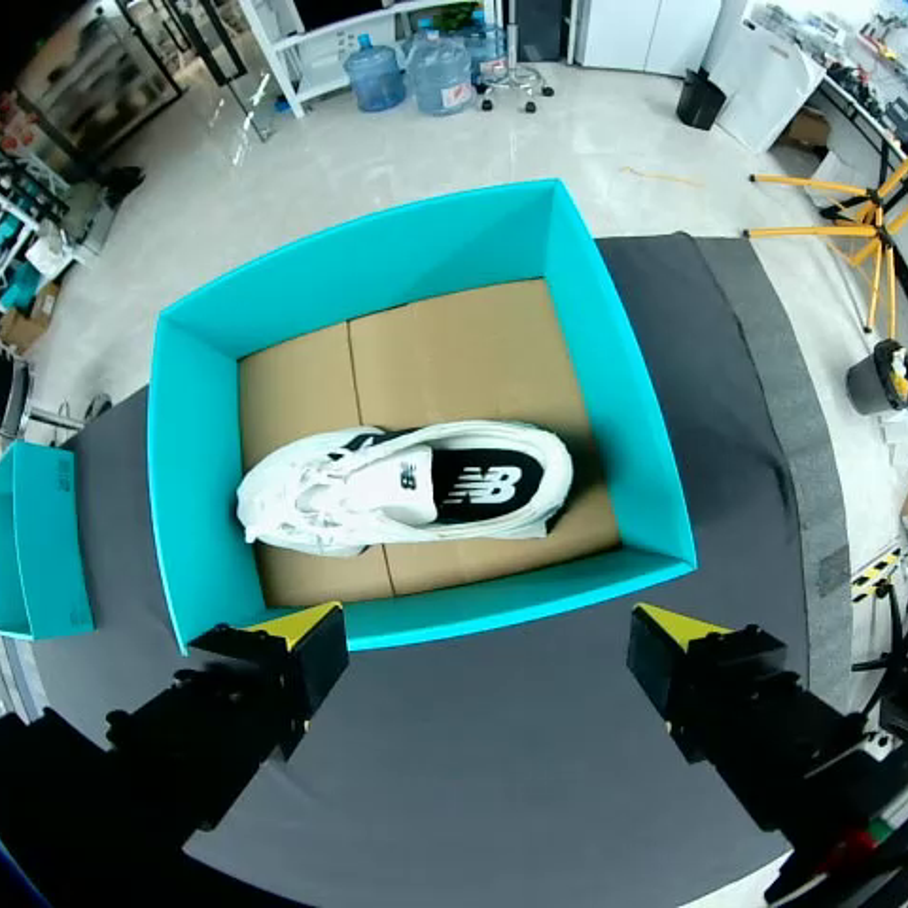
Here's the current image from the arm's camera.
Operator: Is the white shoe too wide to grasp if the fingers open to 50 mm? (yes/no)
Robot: Yes.
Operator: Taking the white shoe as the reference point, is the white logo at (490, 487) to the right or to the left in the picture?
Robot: Right.
